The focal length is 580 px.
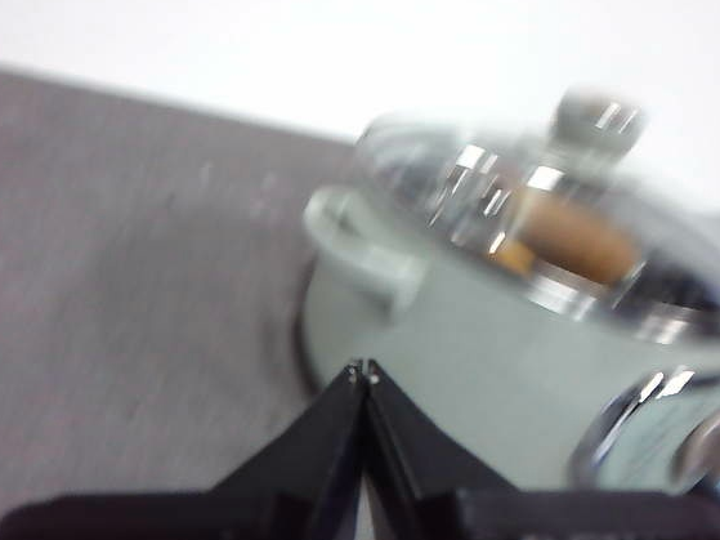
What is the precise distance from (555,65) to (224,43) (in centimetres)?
45.4

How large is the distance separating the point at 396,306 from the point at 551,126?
0.135 metres

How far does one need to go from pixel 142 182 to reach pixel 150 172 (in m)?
0.027

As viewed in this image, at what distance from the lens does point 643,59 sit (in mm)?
840

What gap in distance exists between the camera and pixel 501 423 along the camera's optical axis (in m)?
0.253

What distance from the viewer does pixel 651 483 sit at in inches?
10.30

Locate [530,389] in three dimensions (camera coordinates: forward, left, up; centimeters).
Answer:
(24.2, -7.0, -5.0)

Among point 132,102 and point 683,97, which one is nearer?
point 132,102

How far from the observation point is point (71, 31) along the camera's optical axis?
0.673 meters

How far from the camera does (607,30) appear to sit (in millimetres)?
807

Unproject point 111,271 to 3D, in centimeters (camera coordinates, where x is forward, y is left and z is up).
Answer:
(40.6, 17.2, -0.1)

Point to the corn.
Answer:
(571,237)

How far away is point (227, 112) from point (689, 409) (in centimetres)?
66.3

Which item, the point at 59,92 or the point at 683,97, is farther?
the point at 683,97

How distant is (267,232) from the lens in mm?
518

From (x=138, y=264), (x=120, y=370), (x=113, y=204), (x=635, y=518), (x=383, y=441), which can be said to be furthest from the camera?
(x=113, y=204)

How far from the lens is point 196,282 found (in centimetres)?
42.1

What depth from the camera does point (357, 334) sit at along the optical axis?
0.292m
